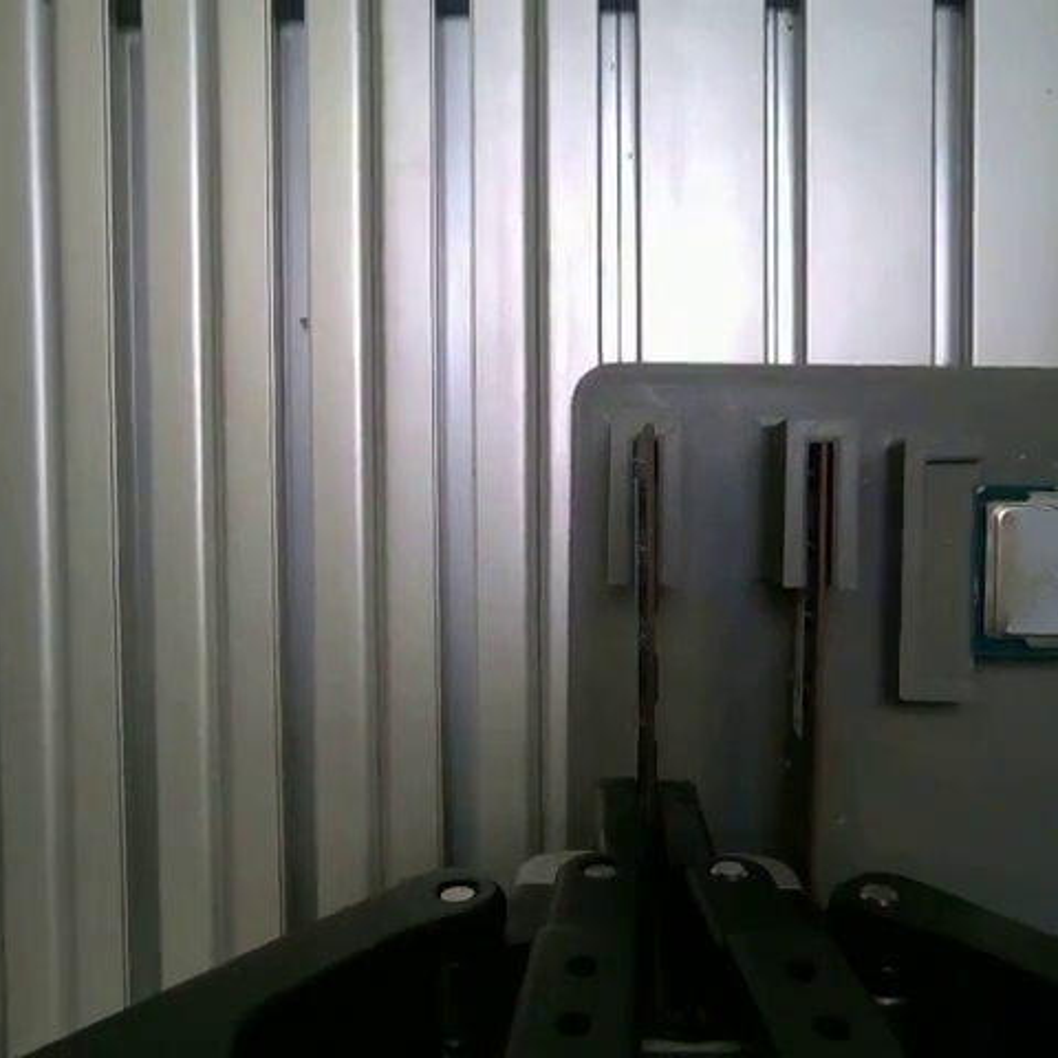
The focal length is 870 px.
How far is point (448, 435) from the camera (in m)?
0.207
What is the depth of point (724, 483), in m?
0.198
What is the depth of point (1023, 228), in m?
0.201
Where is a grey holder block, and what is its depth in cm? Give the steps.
Location: (942, 479)
Edges: (938, 450), (938, 702)
Size in the image = 702 - 450 = 252 px
Physical size: about 5.5 cm
Depth = focal length * physical size / size in the image = 870 * 5.5 / 252 = 19.0 cm
